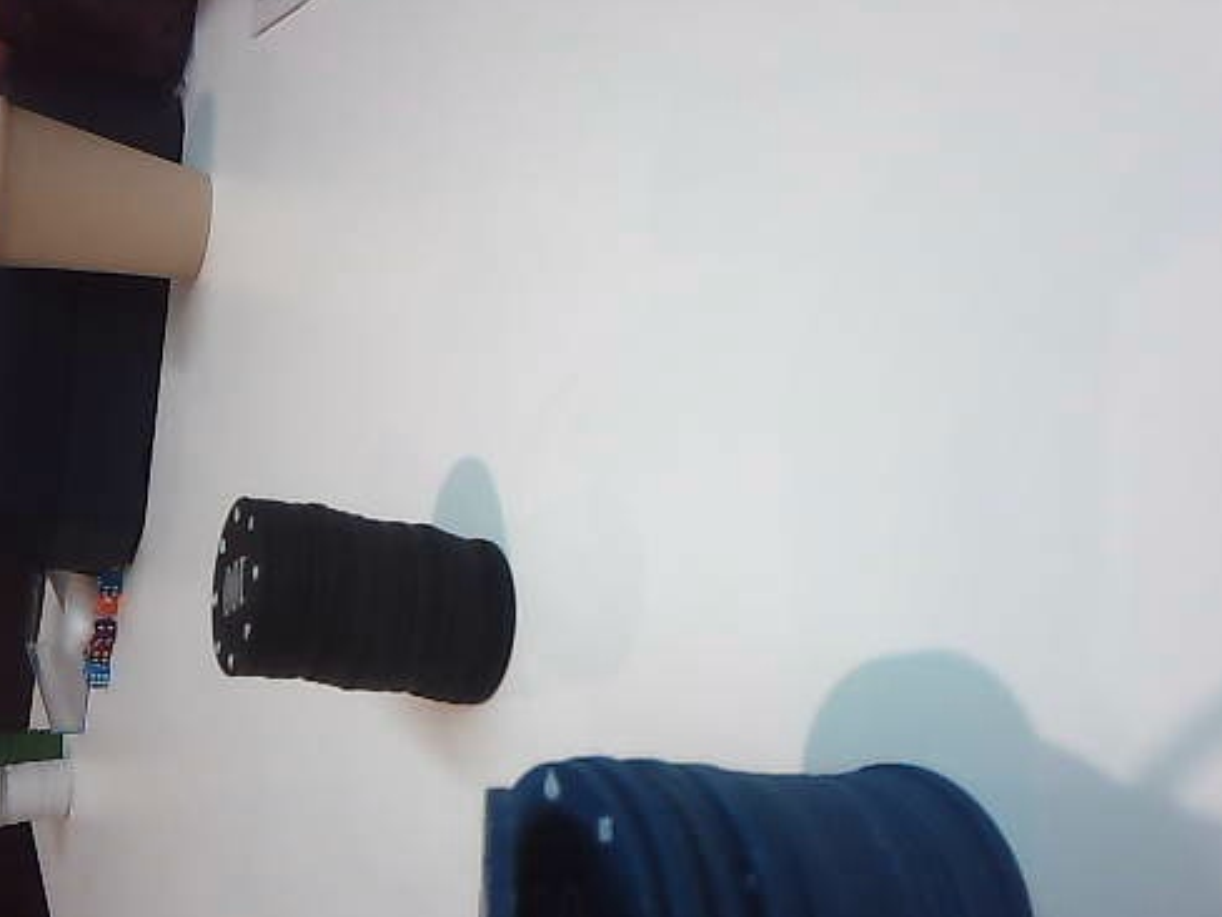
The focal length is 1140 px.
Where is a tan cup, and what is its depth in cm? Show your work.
Location: (73, 201)
Edges: (89, 270), (103, 138)
Span in pixels = √((103 - 89)² + (270 - 138)²) = 133 px
Physical span ≈ 6.0 cm
Depth = focal length × physical span / span in pixels = 1140 × 6.0 / 133 = 51.4 cm
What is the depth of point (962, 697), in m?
0.146
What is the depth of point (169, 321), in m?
0.609
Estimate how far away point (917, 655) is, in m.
0.153
